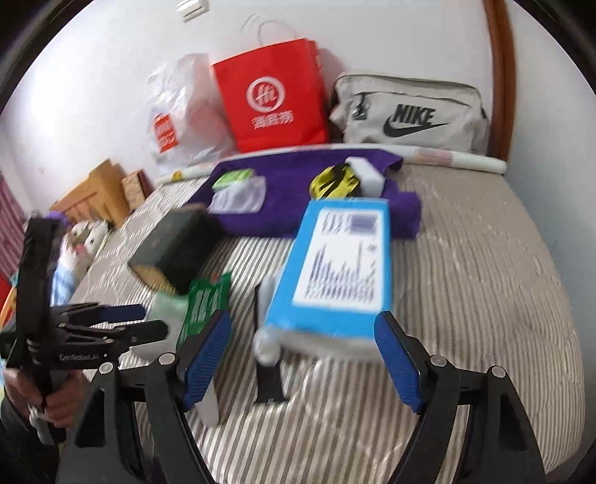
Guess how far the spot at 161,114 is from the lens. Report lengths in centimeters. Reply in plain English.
The distance between the lens and the spot at 161,114 is 42.3cm.
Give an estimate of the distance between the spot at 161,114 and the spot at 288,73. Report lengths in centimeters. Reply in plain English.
The spot at 161,114 and the spot at 288,73 are 33.3cm apart.
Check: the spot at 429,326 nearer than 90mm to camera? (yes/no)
no
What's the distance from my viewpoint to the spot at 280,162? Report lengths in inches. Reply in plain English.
The distance between the lens and the spot at 280,162 is 17.2in.
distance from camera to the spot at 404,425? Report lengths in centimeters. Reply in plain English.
Along the camera's viewing axis, the spot at 404,425 is 13.2cm out.
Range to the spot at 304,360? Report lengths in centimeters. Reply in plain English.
The depth of the spot at 304,360 is 19.2cm.
